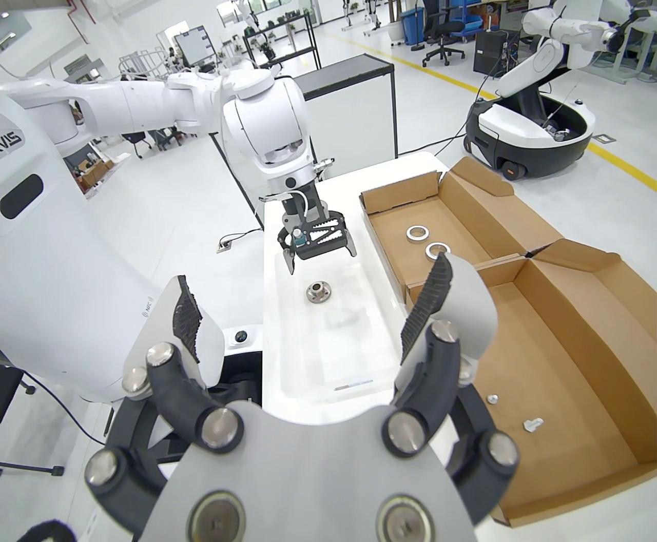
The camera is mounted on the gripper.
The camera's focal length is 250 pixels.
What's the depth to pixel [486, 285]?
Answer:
0.451 m
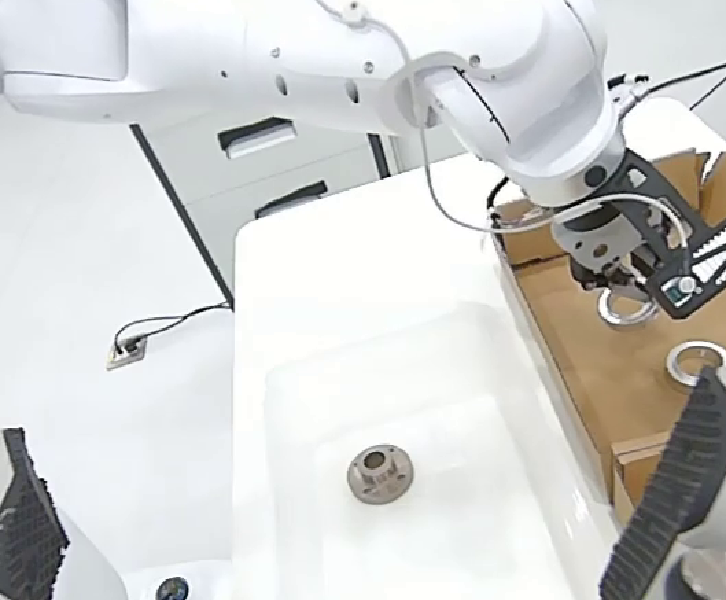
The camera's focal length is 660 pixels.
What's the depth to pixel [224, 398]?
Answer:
1.661 m
